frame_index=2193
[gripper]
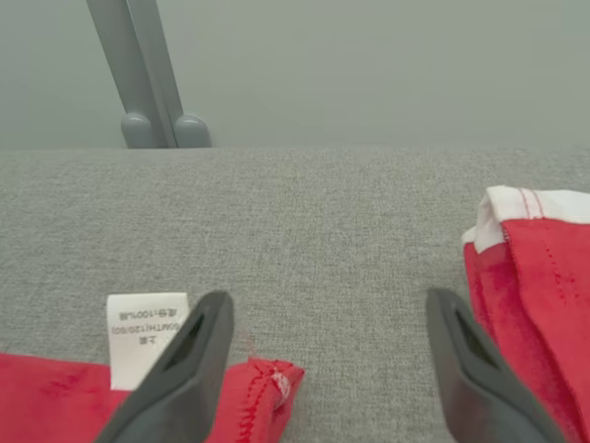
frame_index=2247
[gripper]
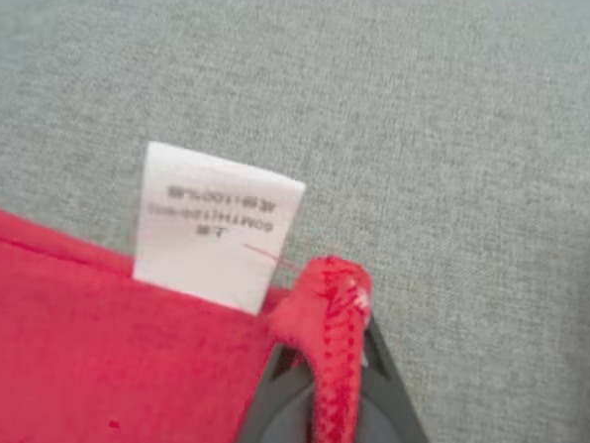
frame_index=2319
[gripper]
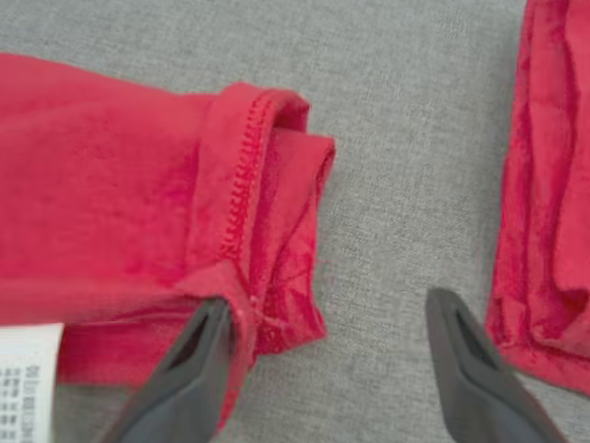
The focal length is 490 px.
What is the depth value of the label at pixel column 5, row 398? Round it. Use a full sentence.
Relative to the camera, the label at pixel column 5, row 398 sits at a depth of 0.10 m.
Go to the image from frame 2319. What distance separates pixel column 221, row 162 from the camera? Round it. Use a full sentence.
Along the camera's viewing axis, pixel column 221, row 162 is 0.13 m out.
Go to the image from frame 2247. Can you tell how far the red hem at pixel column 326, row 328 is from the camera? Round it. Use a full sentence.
Looking through the camera, the red hem at pixel column 326, row 328 is about 0.08 m away.
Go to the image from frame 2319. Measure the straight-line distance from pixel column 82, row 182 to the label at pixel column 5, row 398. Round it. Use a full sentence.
From pixel column 82, row 182 to the label at pixel column 5, row 398 it is 0.07 m.
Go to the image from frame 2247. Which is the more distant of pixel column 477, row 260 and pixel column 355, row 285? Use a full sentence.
Ranking pixel column 477, row 260 and pixel column 355, row 285 by depth, the farther comes out as pixel column 477, row 260.
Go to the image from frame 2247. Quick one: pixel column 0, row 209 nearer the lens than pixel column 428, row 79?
yes
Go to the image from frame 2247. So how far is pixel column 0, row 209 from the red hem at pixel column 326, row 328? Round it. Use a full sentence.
The real-world distance between pixel column 0, row 209 and the red hem at pixel column 326, row 328 is approximately 0.10 m.
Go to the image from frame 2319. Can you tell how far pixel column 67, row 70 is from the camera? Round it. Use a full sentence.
Relative to the camera, pixel column 67, row 70 sits at a depth of 0.17 m.
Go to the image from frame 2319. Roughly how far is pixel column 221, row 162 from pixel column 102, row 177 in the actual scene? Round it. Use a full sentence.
Taking depth into account, pixel column 221, row 162 and pixel column 102, row 177 are 0.04 m apart.
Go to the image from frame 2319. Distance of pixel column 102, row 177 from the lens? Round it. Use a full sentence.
Pixel column 102, row 177 lies at roughly 0.15 m from the camera.
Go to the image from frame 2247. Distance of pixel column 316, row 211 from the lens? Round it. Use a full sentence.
Pixel column 316, row 211 lies at roughly 0.14 m from the camera.
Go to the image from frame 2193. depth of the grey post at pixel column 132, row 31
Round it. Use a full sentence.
The camera's distance to the grey post at pixel column 132, row 31 comes out to 0.55 m.
